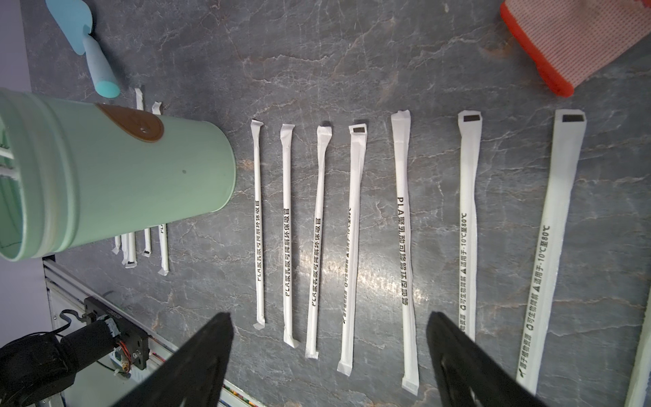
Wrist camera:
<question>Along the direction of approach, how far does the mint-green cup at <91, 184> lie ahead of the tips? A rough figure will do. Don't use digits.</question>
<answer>Eight centimetres</answer>
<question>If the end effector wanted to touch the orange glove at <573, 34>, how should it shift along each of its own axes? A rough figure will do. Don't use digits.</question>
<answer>Fifteen centimetres to the right / eleven centimetres up / ten centimetres forward</answer>
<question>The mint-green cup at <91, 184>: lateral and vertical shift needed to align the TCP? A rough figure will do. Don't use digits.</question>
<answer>Sixteen centimetres to the left / three centimetres up</answer>
